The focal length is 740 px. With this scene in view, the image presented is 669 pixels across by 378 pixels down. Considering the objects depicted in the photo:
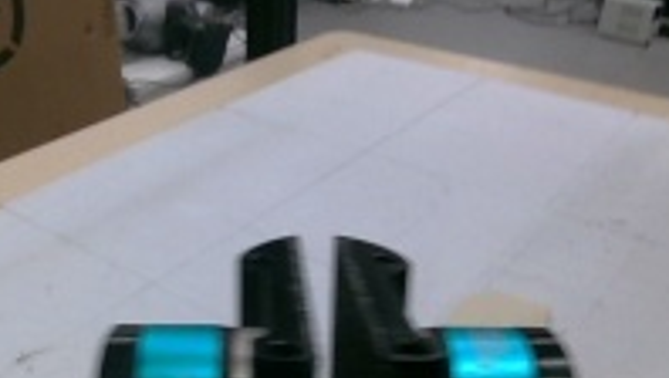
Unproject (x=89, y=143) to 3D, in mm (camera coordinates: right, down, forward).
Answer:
(-179, -33, 524)

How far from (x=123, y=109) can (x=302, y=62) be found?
4.666 ft

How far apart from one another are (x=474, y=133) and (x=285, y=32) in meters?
1.078

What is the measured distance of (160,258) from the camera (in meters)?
0.384

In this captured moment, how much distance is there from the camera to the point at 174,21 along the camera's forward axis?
2.563 meters

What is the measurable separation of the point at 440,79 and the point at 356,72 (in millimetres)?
73

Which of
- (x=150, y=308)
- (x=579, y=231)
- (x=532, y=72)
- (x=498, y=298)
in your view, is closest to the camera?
(x=150, y=308)

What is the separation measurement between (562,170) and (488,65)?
0.223 meters

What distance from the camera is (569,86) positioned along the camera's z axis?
0.696 meters

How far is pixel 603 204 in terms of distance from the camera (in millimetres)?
468

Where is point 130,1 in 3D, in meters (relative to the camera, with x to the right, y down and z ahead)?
(-0.709, -0.643, 2.535)

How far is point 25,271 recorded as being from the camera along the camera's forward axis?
365mm

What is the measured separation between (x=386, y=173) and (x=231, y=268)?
151 millimetres

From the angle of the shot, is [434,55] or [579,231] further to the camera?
[434,55]

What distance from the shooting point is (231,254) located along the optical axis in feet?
1.281

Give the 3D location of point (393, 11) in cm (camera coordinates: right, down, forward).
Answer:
(25.0, -78.8, 345.3)

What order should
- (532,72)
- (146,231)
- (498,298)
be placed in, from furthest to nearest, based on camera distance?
1. (532,72)
2. (146,231)
3. (498,298)

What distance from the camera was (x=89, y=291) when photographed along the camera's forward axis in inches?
13.89

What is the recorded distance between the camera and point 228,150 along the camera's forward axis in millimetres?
512

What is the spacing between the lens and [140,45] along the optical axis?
102.02 inches

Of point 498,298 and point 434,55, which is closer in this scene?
point 498,298

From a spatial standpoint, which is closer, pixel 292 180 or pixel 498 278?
pixel 498 278

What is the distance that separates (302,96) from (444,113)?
4.51 inches
